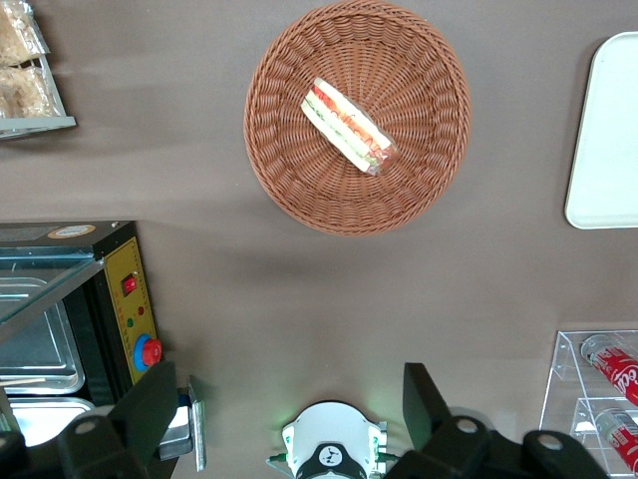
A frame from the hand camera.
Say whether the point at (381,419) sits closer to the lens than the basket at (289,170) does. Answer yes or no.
No.
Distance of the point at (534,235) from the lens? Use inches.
23.7 inches.
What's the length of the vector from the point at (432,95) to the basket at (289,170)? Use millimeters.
221 millimeters.
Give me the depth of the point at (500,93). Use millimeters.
531 millimeters.
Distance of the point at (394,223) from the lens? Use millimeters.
544 millimeters.
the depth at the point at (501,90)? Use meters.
0.530 meters.
